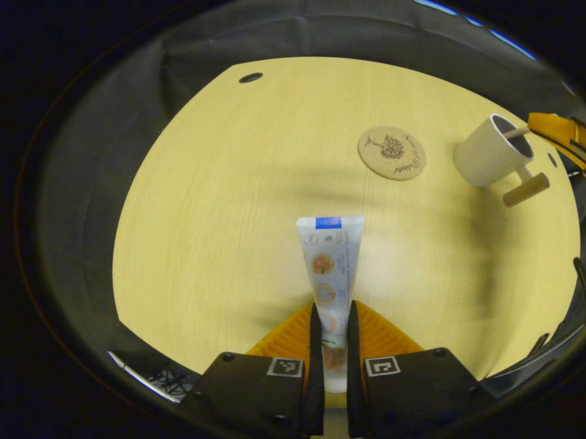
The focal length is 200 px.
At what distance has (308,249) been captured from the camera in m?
0.104

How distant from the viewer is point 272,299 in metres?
0.184

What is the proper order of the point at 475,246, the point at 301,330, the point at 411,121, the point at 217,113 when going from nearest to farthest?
the point at 301,330
the point at 475,246
the point at 411,121
the point at 217,113

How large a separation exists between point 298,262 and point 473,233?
21.8cm

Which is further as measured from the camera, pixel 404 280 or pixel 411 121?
pixel 411 121

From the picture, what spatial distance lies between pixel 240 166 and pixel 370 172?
16.4 centimetres

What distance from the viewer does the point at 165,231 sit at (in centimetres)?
23.4

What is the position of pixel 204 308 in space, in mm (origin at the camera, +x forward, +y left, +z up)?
(192, 110, -115)

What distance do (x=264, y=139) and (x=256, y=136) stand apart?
0.016m

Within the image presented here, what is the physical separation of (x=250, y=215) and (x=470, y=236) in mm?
269

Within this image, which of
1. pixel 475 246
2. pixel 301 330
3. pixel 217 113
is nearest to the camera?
pixel 301 330

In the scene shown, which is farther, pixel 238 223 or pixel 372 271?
pixel 238 223

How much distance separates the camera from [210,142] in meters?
0.269

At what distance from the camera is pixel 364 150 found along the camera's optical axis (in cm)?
21.8

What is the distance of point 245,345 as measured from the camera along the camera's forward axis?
0.563ft

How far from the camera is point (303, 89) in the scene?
0.282 metres

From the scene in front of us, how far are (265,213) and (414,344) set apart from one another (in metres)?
0.193

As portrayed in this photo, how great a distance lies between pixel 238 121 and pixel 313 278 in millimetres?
297

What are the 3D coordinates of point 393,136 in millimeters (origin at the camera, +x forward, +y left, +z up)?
(220, -132, 133)

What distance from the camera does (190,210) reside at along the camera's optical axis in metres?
0.235

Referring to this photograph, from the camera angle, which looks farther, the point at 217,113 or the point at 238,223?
the point at 217,113

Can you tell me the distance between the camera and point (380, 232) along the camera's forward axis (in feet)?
0.616

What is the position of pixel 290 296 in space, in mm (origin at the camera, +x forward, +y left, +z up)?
(183, 5, -88)
